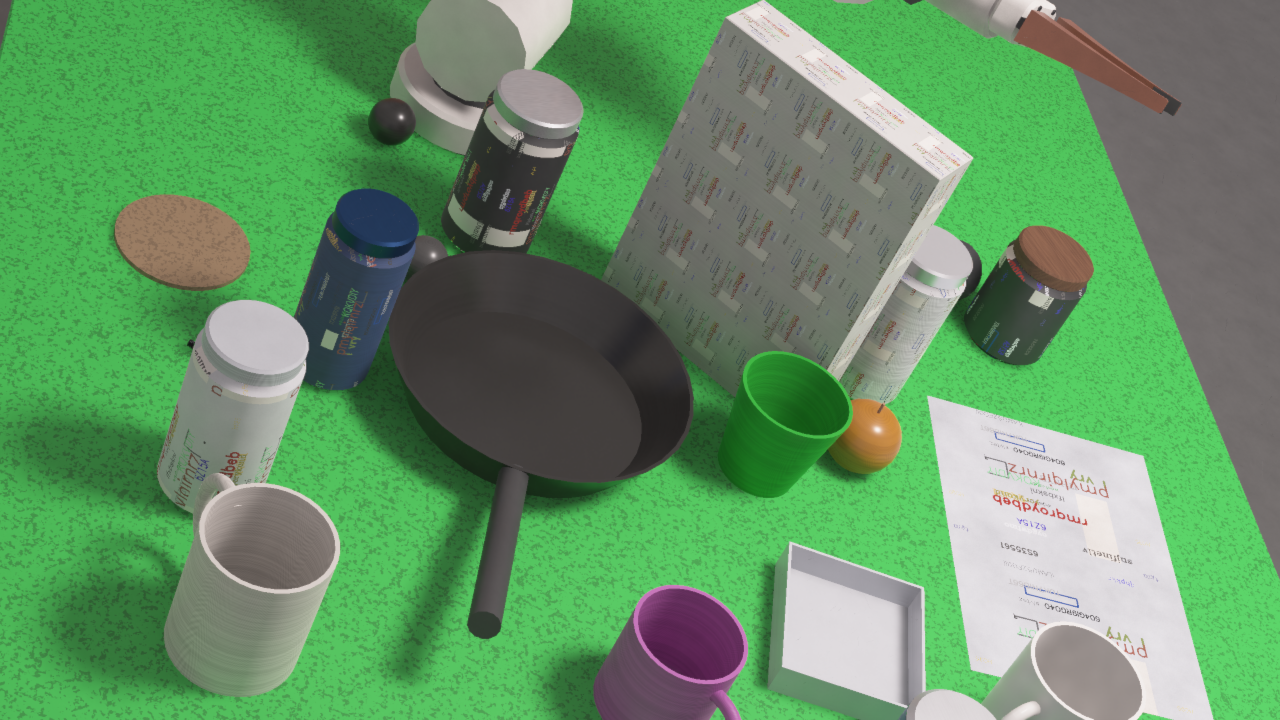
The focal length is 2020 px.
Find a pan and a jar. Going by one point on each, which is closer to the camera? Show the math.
Pan: pixel (534, 388), depth ≈ 154.3 cm
Jar: pixel (1028, 295), depth ≈ 174.2 cm
Depths: 154.3 < 174.2
Closer: pan
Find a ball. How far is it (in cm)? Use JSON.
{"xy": [391, 121], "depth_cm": 167.0}
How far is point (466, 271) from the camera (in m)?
1.56
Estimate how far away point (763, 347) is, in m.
1.59
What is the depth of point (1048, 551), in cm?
163.2
